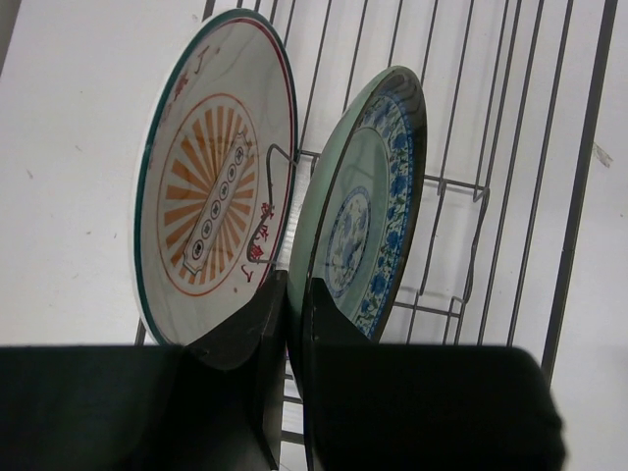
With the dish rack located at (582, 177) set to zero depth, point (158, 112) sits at -20.8 centimeters.
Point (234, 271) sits 28.2 centimeters from the camera.
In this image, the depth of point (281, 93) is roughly 27.3 centimeters.
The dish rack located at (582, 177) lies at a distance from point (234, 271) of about 32.2 centimeters.
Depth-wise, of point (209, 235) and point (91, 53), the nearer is point (209, 235).
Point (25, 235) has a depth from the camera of 33.8 centimeters.
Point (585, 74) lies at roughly 35.4 centimeters from the camera.
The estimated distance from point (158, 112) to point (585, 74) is 39.1 centimeters.
